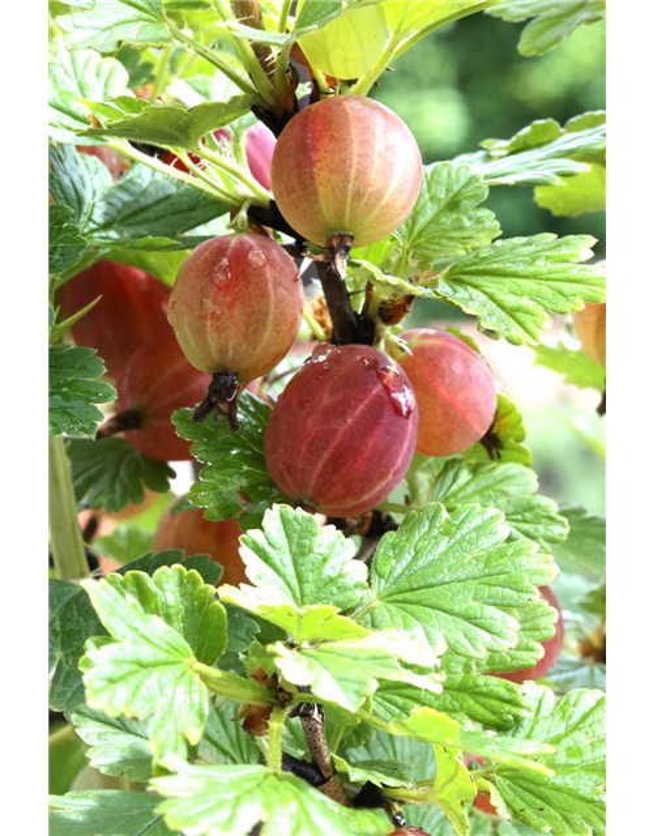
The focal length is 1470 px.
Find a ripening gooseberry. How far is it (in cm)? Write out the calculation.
Position in the image: (342, 431)
Edges: (314, 508), (374, 349)
Span in pixels = sqrt((374 - 314)^2 + (508 - 349)^2) = 170 px
Actual span ≈ 2.4 cm
Depth = focal length * actual span / span in pixels = 1470 * 2.4 / 170 = 20.8 cm
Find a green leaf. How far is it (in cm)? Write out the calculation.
Position in the image: (154, 655)
Edges: (157, 571), (159, 759)
Span in pixels = sqrt((159 - 157)^2 + (759 - 571)^2) = 188 px
Actual span ≈ 2.2 cm
Depth = focal length * actual span / span in pixels = 1470 * 2.2 / 188 = 17.2 cm
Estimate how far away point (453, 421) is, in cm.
22.8
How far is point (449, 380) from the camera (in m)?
0.228
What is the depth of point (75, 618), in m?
0.233
